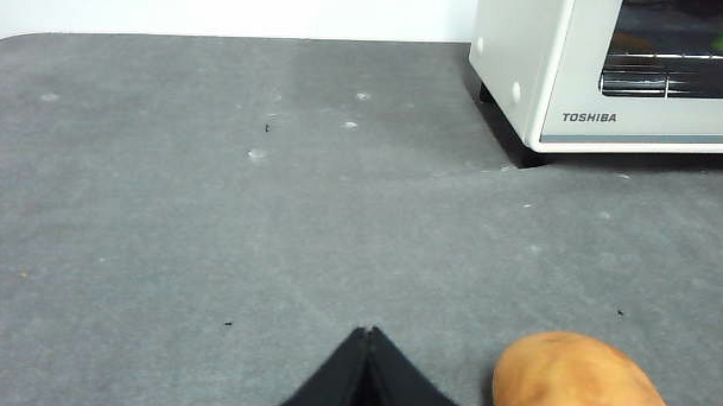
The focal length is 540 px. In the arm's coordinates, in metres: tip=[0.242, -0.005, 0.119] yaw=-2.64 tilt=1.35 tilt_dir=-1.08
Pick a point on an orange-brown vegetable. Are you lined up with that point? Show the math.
Orange-brown vegetable: at (579, 393)
Spot straight below the gripper: below the picture
Offset right in the picture ≈ 0.076 m
Offset up in the picture ≈ 0.041 m
Picture right, in the arm's axes = (cos(yaw), sin(yaw)) = (cos(-2.64), sin(-2.64)) = (-0.877, -0.481)
Picture up, in the arm's axes = (-sin(yaw), cos(yaw)) = (0.481, -0.877)
Move = offset right · picture right + offset up · picture up = 0.076 · (-0.877, -0.481) + 0.041 · (0.481, -0.877) = (-0.047, -0.073) m
New position = tip + move = (0.242, -0.005) + (-0.047, -0.073) = (0.195, -0.078) m
Length of the move = √((-0.047)² + (-0.073)²) = 0.087 m
Lined up (within 0.02 m)? 0.087 ≥ 0.02, so no
